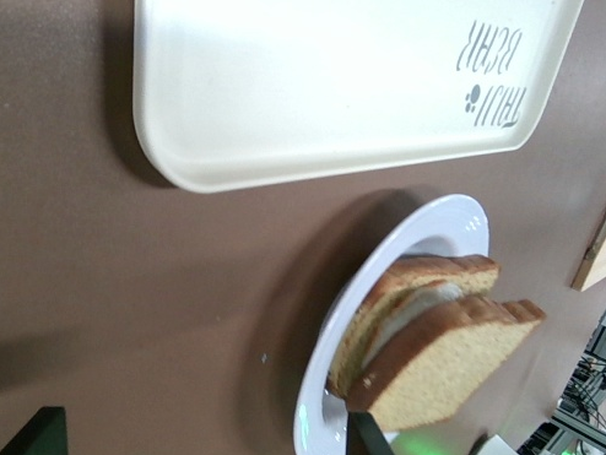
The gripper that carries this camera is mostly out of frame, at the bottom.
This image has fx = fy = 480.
How far do I need to slide sideways to line up with the plate at column 318, row 429? Answer in a sentence.
Answer:
The sideways correction needed to align the end effector with the plate at column 318, row 429 is 62 mm to the right.
Would the gripper still be short of the plate at column 318, row 429 after advancing 55 mm in the direction it points?
Answer:
yep
